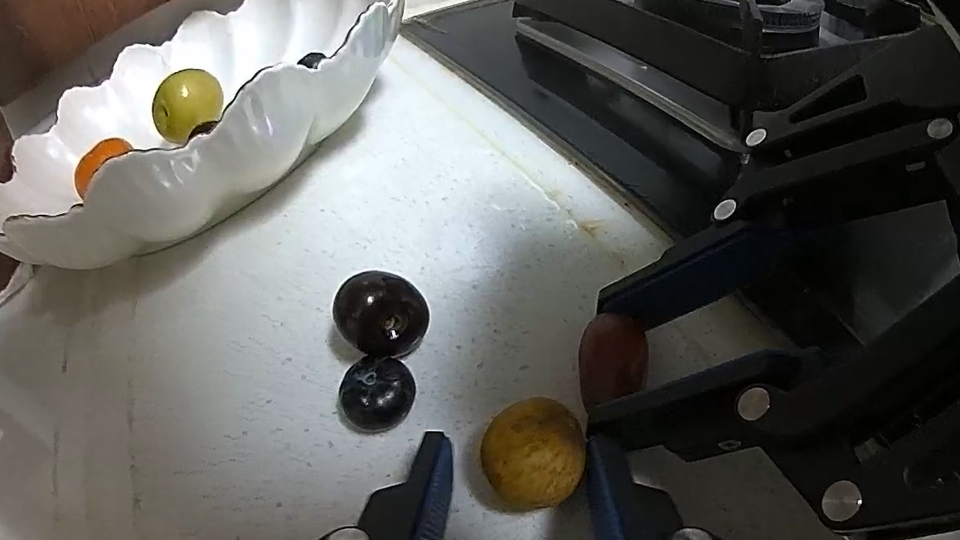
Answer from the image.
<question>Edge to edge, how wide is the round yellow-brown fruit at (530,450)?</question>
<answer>Approximately 2.4 centimeters.</answer>
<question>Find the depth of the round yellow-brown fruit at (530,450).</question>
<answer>Approximately 10.8 centimeters.</answer>
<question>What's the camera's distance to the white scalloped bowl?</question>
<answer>Approximately 15.1 centimeters.</answer>
